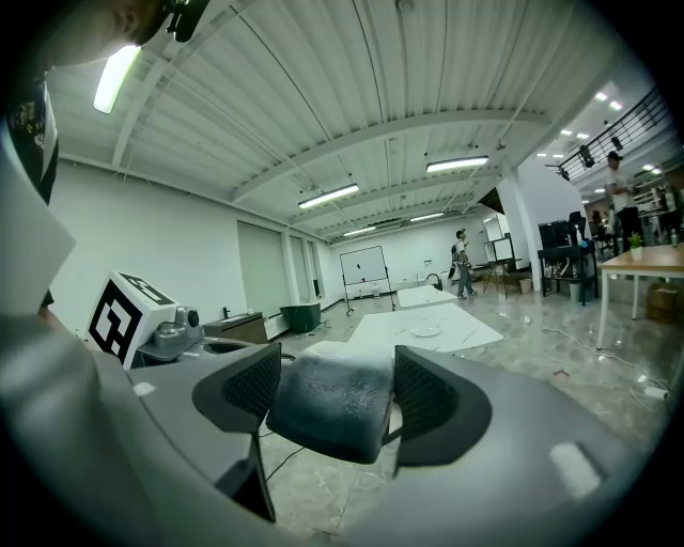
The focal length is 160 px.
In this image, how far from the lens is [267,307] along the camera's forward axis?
3499 millimetres

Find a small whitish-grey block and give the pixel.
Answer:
(335,401)

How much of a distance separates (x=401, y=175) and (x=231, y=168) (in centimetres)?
316.3

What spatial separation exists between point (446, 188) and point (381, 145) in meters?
2.944

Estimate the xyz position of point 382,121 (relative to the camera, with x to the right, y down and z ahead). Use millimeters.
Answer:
(537, -1902, 1601)

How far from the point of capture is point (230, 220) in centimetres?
266.8

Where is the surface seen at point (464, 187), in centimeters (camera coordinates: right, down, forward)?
(355.7, -235.8, 366.3)

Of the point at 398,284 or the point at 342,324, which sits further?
the point at 398,284

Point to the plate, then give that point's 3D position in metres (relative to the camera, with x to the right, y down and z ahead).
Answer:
[426, 331], at (0.449, 0.321, 0.747)

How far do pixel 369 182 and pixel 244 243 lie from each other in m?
2.955

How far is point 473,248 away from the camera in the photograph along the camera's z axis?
4511 mm

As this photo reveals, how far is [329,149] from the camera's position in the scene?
6.113 feet

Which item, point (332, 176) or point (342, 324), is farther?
point (342, 324)

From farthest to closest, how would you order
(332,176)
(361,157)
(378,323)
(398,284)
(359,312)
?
(398,284) → (359,312) → (332,176) → (361,157) → (378,323)

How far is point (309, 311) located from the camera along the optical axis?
3606 mm

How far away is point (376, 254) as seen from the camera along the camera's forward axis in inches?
169.94

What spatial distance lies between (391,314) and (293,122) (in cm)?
229.9

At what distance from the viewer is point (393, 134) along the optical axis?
1617 mm

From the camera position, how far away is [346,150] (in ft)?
6.110
